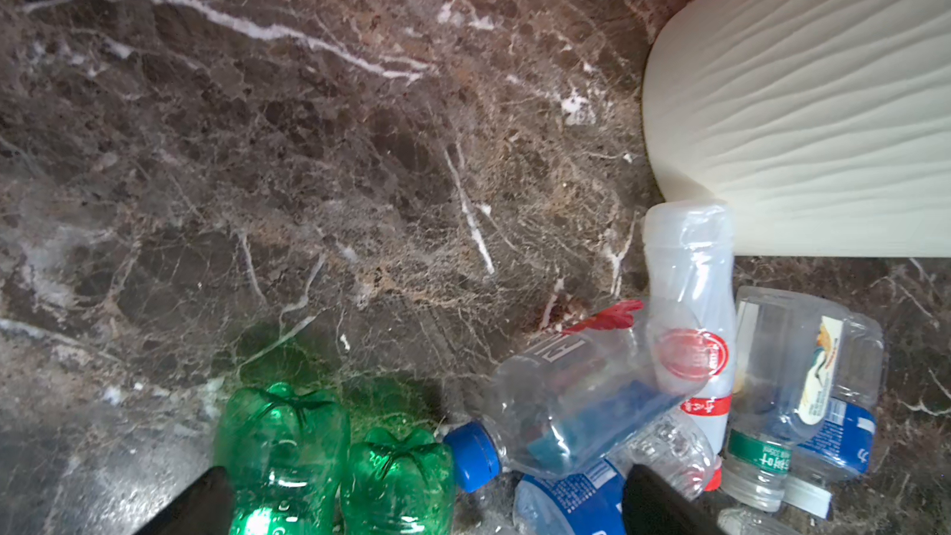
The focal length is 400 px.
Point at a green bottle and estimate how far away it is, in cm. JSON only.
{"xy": [397, 489], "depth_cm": 19.0}
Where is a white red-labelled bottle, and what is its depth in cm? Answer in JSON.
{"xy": [688, 229], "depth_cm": 27.3}
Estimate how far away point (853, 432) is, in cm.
31.6
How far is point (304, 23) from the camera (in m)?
0.24
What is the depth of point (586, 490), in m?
0.23
